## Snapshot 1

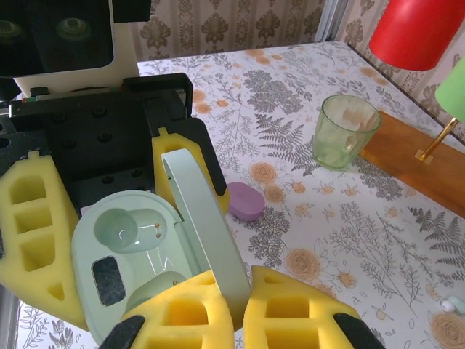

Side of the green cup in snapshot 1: right.
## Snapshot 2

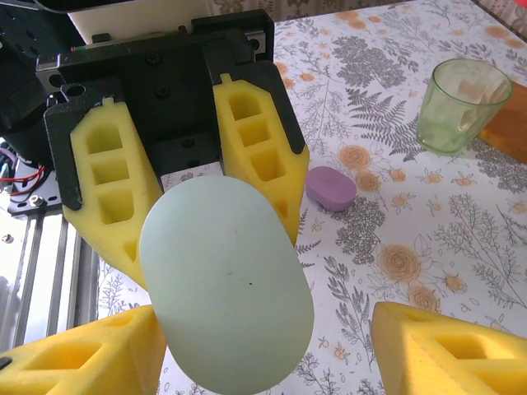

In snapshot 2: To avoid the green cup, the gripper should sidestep left.
